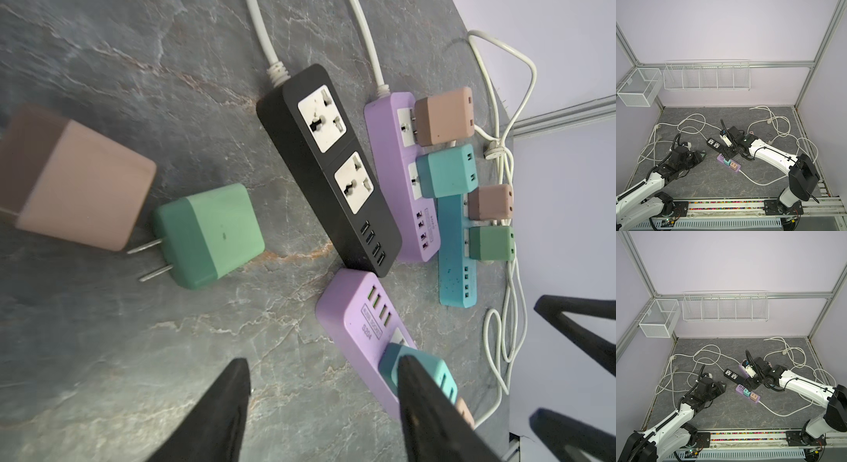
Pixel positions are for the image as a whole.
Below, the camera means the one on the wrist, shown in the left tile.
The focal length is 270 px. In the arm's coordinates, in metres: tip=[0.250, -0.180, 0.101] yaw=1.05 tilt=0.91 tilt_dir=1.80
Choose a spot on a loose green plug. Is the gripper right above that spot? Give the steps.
Loose green plug: pixel (209, 235)
Where the gripper would land: (213, 325)
Gap right in the image ≈ -0.015 m
Gap up in the image ≈ 0.048 m
Image right, in the arm's axes = (cos(yaw), sin(yaw)) = (cos(1.05), sin(1.05)) = (0.498, 0.867)
Image up, in the arm's axes = (-sin(yaw), cos(yaw)) = (-0.867, 0.498)
Move = gap right * image right + gap up * image up = -0.015 * (0.498, 0.867) + 0.048 * (-0.867, 0.498) = (-0.049, 0.011) m
Target = tip + move = (0.250, -0.180) + (-0.049, 0.011) = (0.201, -0.169) m
Length of the move = sqrt((-0.049)^2 + 0.011^2) = 0.050 m
Lined up (within 0.02 m)? 0.050 >= 0.02, so no
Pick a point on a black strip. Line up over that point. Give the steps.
Black strip: pixel (328, 165)
Where the gripper would land: (213, 325)
Gap right in the image ≈ 0.063 m
Gap up in the image ≈ 0.096 m
Image right, in the arm's axes = (cos(yaw), sin(yaw)) = (cos(1.05), sin(1.05)) = (0.498, 0.867)
Image up, in the arm's axes = (-sin(yaw), cos(yaw)) = (-0.867, 0.498)
Move = gap right * image right + gap up * image up = 0.063 * (0.498, 0.867) + 0.096 * (-0.867, 0.498) = (-0.052, 0.102) m
Target = tip + move = (0.250, -0.180) + (-0.052, 0.102) = (0.198, -0.078) m
Length of the move = sqrt((-0.052)^2 + 0.102^2) = 0.114 m
Lined up already (within 0.02 m)? 0.114 >= 0.02, so no
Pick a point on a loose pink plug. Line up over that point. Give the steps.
Loose pink plug: pixel (58, 178)
Where the gripper would land: (213, 325)
Gap right in the image ≈ -0.070 m
Gap up in the image ≈ 0.066 m
Image right, in the arm's axes = (cos(yaw), sin(yaw)) = (cos(1.05), sin(1.05)) = (0.498, 0.867)
Image up, in the arm's axes = (-sin(yaw), cos(yaw)) = (-0.867, 0.498)
Move = gap right * image right + gap up * image up = -0.070 * (0.498, 0.867) + 0.066 * (-0.867, 0.498) = (-0.092, -0.028) m
Target = tip + move = (0.250, -0.180) + (-0.092, -0.028) = (0.158, -0.208) m
Length of the move = sqrt((-0.092)^2 + (-0.028)^2) = 0.096 m
Lined up already (within 0.02 m)? 0.096 >= 0.02, so no
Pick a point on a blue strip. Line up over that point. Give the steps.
Blue strip: pixel (456, 243)
Where the gripper would land: (213, 325)
Gap right in the image ≈ 0.302 m
Gap up in the image ≈ 0.050 m
Image right, in the arm's axes = (cos(yaw), sin(yaw)) = (cos(1.05), sin(1.05)) = (0.498, 0.867)
Image up, in the arm's axes = (-sin(yaw), cos(yaw)) = (-0.867, 0.498)
Move = gap right * image right + gap up * image up = 0.302 * (0.498, 0.867) + 0.050 * (-0.867, 0.498) = (0.107, 0.287) m
Target = tip + move = (0.250, -0.180) + (0.107, 0.287) = (0.357, 0.107) m
Length of the move = sqrt(0.107^2 + 0.287^2) = 0.306 m
Lined up already (within 0.02 m)? 0.306 >= 0.02, so no
